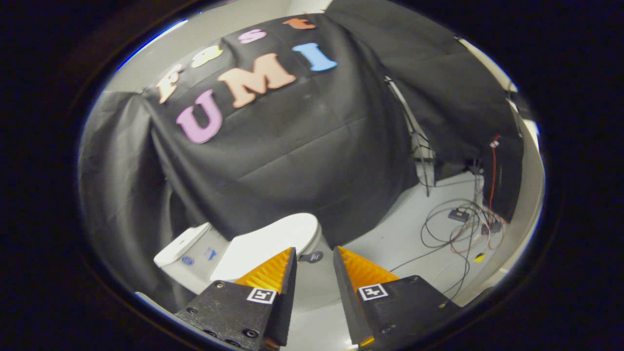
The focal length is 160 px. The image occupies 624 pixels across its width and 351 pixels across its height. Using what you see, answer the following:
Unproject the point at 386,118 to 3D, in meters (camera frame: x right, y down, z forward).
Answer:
(0.390, -0.385, 0.755)

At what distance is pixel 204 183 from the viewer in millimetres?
695

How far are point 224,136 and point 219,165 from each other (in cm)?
16.9

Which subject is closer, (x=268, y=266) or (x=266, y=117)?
(x=268, y=266)

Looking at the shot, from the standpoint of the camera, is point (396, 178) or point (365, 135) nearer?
point (365, 135)

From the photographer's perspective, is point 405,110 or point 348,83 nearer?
point 348,83

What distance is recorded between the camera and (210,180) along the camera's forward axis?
2.286 ft

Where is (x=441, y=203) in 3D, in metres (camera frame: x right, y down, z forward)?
(0.751, 0.171, 0.708)

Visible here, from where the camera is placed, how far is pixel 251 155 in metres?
0.694

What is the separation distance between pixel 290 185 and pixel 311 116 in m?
0.388

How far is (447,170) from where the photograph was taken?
0.867 m

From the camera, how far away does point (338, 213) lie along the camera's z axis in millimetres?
799

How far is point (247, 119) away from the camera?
0.662 m

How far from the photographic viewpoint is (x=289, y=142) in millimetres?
700

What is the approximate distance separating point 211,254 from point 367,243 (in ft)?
2.405

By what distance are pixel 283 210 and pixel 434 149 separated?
1.041m

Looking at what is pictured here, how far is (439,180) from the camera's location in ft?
3.018

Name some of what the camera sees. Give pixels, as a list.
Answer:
- small dark disc (312,256)
- cistern (188,253)
